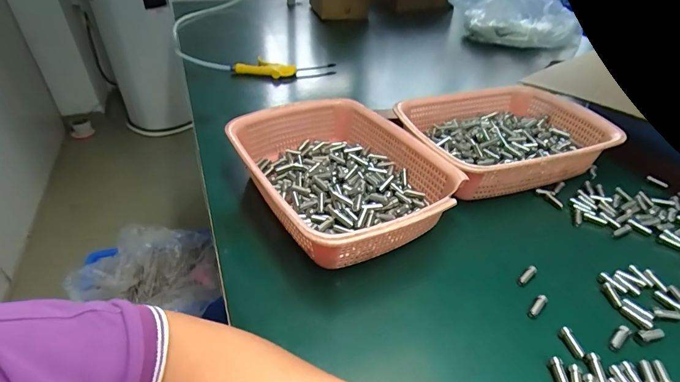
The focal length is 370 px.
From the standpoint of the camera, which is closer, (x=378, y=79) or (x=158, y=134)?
(x=378, y=79)

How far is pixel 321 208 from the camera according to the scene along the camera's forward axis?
0.453 m

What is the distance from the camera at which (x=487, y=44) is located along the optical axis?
1.149 metres

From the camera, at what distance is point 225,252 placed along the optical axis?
42.0 cm

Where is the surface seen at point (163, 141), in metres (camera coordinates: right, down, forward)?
(-1.019, -0.284, 2.149)

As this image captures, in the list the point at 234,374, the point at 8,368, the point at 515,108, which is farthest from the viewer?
the point at 515,108

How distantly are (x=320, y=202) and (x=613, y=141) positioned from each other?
42.3 cm

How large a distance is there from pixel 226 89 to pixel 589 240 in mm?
862

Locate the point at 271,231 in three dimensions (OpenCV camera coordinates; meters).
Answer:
(-0.082, 0.048, 0.446)

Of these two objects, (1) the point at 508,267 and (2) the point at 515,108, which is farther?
(2) the point at 515,108

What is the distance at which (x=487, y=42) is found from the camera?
113.1 cm

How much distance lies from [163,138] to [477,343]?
2.183 metres

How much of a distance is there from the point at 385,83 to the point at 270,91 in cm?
53.0

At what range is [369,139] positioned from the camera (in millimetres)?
568

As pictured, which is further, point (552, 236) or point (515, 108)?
point (515, 108)

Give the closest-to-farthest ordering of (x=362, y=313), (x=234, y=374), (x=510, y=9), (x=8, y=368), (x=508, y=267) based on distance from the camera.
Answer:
1. (x=8, y=368)
2. (x=234, y=374)
3. (x=362, y=313)
4. (x=508, y=267)
5. (x=510, y=9)

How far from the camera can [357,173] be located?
0.503 m

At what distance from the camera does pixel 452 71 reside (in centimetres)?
126.3

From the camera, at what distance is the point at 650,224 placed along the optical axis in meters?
0.479

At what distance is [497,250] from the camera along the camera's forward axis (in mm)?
433

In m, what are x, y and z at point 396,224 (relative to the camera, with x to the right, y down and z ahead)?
(0.054, 0.032, 0.362)

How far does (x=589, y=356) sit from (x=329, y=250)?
251 millimetres

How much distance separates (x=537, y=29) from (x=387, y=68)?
17.48 inches
